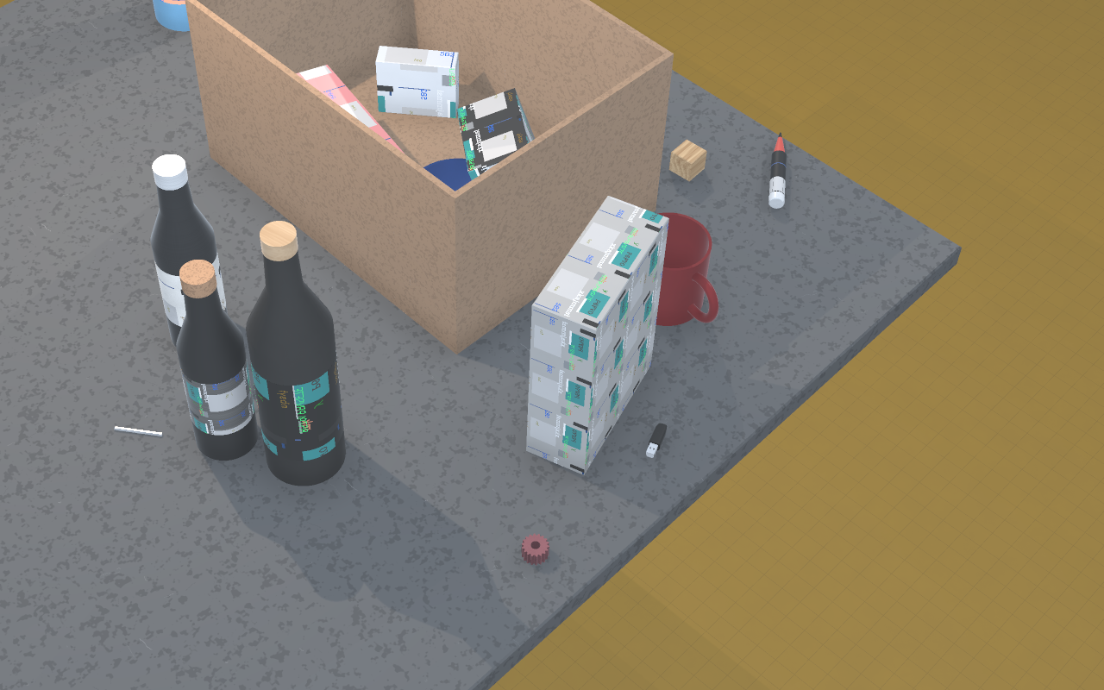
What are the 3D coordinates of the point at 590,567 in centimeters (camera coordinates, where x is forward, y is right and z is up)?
(152.4, 3.5, -20.3)

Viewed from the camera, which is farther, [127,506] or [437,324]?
[437,324]

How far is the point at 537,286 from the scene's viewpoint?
5.670ft

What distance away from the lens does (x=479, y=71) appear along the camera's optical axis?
191.9 cm

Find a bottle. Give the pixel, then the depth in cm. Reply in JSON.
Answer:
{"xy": [214, 369], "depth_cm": 148.6}

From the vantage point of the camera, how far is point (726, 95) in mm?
2898

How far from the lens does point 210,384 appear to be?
4.921 ft

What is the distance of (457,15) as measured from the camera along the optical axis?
6.197 ft

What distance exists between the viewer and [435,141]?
1.885 metres

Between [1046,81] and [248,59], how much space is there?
175.9 centimetres

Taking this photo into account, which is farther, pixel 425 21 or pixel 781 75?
pixel 781 75

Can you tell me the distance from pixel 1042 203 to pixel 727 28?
656mm

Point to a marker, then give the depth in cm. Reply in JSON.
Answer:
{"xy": [778, 175], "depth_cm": 184.7}

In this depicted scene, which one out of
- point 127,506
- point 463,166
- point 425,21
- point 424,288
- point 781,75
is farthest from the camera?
point 781,75

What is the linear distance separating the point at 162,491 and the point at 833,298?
713 mm

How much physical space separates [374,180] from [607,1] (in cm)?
154.8

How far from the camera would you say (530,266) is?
66.64 inches

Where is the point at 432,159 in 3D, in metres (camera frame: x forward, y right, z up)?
(1.864, -0.134, 0.207)

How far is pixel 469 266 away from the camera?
5.264ft
